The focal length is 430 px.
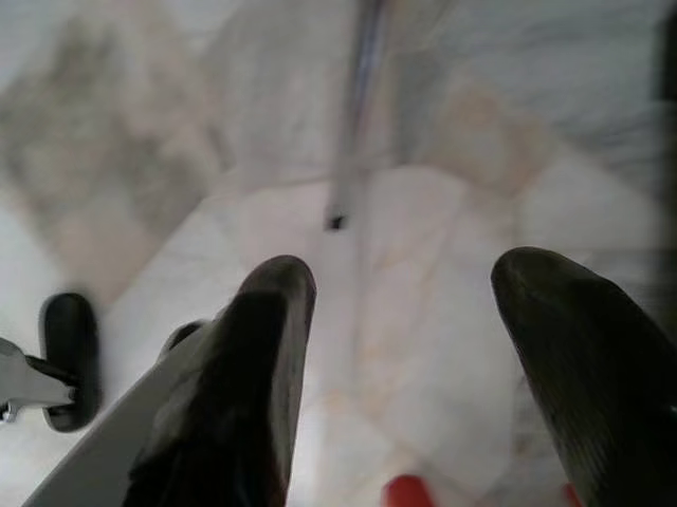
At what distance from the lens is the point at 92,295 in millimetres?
633

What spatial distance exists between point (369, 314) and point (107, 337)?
397mm

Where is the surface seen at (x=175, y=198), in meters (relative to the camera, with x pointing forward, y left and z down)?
(0.629, 0.243, -0.073)

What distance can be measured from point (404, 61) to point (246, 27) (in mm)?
232

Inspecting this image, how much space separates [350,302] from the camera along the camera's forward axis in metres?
0.658

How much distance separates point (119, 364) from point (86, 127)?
354 millimetres

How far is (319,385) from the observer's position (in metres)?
0.668

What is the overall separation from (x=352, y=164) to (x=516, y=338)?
1.846 feet

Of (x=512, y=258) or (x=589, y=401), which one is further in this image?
(x=512, y=258)

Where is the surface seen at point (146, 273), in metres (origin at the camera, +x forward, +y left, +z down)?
(0.636, 0.289, 0.038)

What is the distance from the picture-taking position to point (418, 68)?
24.72 inches

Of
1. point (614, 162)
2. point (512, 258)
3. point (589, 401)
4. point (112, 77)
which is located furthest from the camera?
point (614, 162)

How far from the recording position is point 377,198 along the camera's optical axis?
64.3 centimetres

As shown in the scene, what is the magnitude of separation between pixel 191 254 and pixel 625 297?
62.5cm

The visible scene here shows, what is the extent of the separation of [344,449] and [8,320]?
21.41 inches

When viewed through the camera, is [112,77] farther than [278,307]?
Yes

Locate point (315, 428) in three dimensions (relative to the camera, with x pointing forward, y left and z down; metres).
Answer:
(0.676, 0.039, 0.287)

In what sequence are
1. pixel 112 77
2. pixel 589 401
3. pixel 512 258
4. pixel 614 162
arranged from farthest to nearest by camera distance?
pixel 614 162 → pixel 112 77 → pixel 512 258 → pixel 589 401

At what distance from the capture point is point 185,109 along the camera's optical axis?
2.029 feet

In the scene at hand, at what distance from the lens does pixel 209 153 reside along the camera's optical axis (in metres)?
0.626

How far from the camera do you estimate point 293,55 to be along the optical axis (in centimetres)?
61.7

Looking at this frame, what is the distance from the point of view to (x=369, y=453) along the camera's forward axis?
0.687m

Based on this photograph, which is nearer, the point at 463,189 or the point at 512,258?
the point at 512,258
